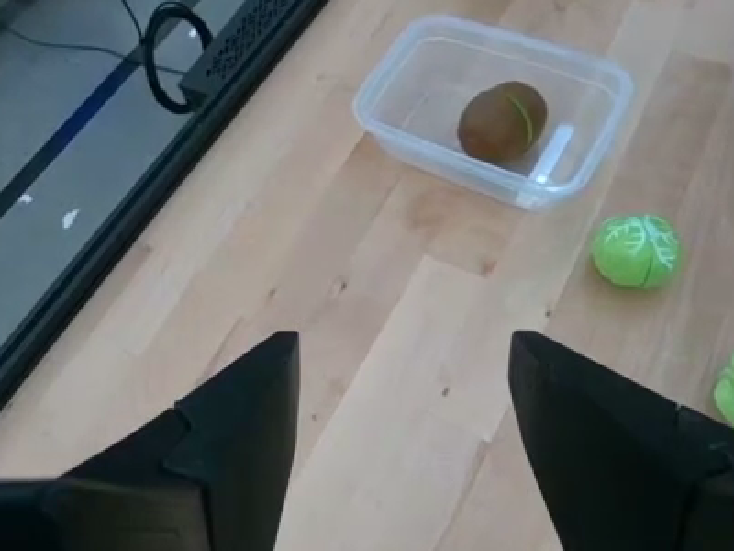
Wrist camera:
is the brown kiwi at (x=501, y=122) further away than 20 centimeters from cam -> Yes.
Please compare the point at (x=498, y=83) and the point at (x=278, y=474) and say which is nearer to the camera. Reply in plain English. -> The point at (x=278, y=474) is closest.
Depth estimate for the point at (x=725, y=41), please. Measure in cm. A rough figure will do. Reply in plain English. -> Looks like 47 centimeters.
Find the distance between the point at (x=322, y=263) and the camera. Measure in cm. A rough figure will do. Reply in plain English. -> Approximately 42 centimeters.
